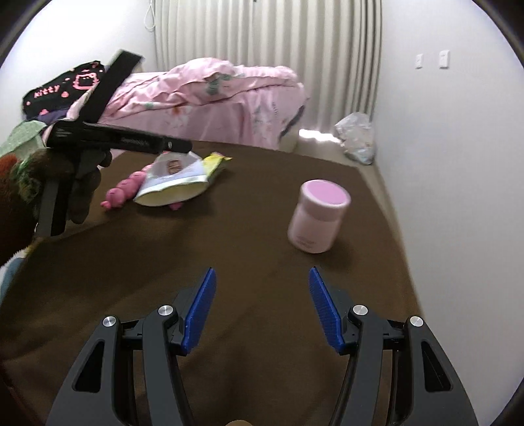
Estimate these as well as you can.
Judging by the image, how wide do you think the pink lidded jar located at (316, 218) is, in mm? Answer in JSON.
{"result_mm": 51}
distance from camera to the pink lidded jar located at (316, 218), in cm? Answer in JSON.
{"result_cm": 19.2}
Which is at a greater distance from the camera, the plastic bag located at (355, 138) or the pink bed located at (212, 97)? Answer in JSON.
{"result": "plastic bag"}
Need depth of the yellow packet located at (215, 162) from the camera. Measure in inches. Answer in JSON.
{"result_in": 11.7}
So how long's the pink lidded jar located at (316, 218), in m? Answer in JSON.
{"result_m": 0.081}
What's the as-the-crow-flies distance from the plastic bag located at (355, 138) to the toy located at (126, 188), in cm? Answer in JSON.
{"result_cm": 169.2}
